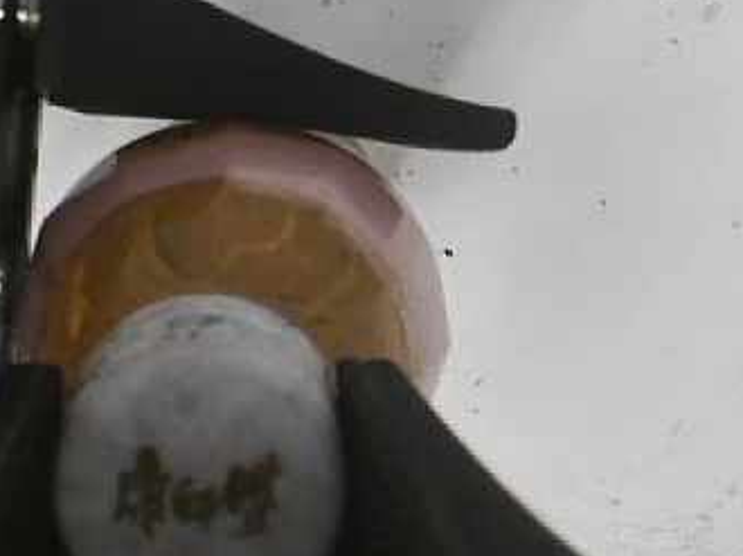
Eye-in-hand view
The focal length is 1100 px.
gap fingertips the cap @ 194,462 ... 2.3 cm
